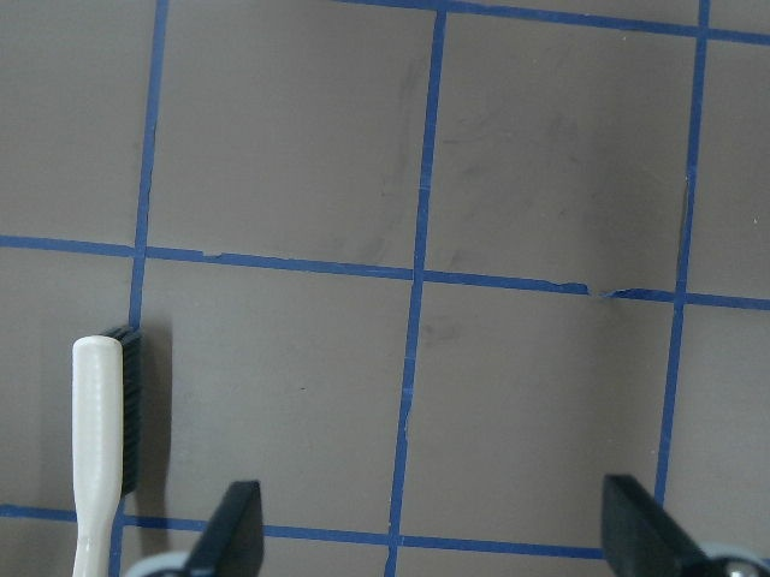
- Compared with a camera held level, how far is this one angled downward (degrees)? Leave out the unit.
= 88
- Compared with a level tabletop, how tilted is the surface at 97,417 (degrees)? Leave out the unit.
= 6
